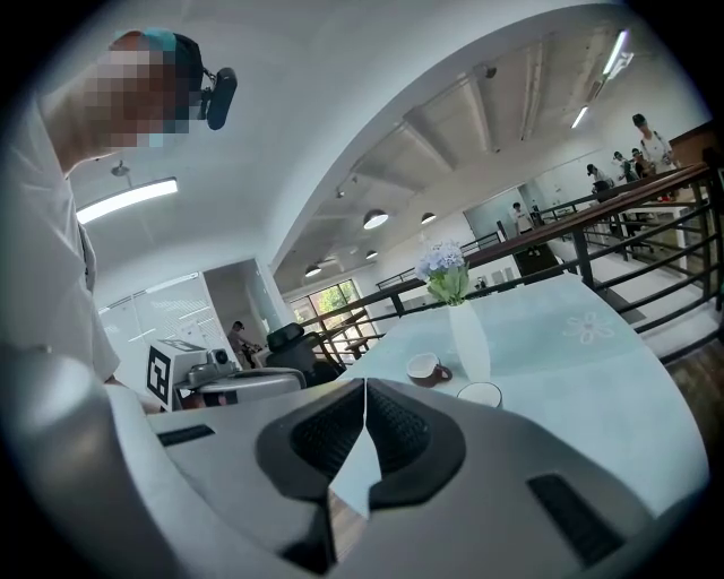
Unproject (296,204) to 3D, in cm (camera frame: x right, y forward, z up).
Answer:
(-78.2, 177.0, 100.8)

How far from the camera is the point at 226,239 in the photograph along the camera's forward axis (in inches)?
90.37

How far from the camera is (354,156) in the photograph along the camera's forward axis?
1.257 metres

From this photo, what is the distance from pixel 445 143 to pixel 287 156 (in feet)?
12.774

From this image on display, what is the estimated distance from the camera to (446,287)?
1.093ft

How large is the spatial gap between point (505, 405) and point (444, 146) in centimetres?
527.7

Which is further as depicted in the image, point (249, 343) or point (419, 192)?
point (419, 192)

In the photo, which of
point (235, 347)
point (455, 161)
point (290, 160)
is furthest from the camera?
point (455, 161)

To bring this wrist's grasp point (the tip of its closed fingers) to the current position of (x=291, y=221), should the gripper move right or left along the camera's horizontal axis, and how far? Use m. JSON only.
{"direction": "left", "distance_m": 0.905}

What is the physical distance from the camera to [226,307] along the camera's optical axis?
3.438m

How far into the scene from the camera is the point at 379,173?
3694 millimetres

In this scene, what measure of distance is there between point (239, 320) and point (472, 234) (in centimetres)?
702.5

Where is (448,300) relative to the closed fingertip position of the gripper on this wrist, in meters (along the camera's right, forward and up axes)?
(0.188, 0.242, 0.034)

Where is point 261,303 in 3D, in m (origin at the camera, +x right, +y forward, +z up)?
(-2.025, 3.062, -0.241)

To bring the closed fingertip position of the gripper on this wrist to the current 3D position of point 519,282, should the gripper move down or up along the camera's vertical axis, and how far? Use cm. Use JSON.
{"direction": "up", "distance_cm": 10.8}

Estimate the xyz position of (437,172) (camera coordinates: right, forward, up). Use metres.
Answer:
(2.213, 4.380, 3.645)

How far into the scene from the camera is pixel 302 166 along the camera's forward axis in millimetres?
1548

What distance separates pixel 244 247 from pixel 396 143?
141.38 inches

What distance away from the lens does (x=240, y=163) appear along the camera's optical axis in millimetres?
1925

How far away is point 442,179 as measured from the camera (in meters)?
4.710

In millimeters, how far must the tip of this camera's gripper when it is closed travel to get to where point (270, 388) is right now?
92

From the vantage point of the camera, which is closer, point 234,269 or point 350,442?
point 350,442

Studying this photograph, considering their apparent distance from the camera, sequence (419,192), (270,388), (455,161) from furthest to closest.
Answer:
(419,192) > (455,161) > (270,388)

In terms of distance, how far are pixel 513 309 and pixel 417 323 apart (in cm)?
50.7

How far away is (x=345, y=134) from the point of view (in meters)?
1.089

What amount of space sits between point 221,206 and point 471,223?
6.565 meters

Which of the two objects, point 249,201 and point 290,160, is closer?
point 290,160
